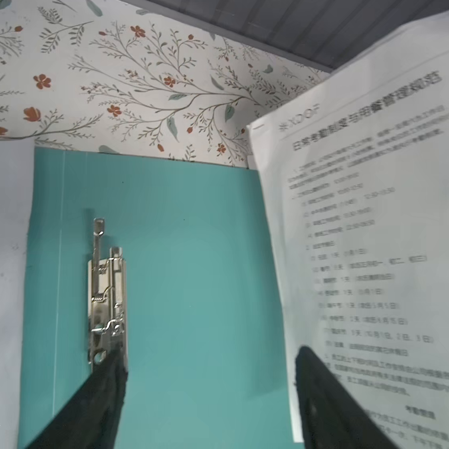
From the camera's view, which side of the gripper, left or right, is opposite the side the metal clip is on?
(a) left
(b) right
b
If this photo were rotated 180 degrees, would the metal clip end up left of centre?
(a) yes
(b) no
b
